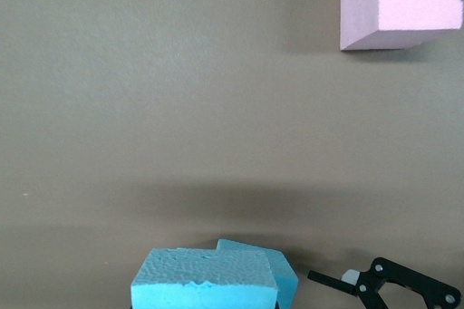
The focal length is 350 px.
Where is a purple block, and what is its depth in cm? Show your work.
Position in the image: (397, 5)
Endpoints: (341, 7), (462, 7)
Apparent size = 462 − 341 = 121 px
Physical size ≈ 8.2 cm
Depth = focal length × physical size ÷ apparent size = 350 × 8.2 ÷ 121 = 23.7 cm
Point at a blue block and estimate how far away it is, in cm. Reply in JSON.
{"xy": [285, 277], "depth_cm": 25.4}
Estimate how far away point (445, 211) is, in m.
0.32
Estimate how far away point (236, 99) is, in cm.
28.8
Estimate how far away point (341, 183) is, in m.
0.31
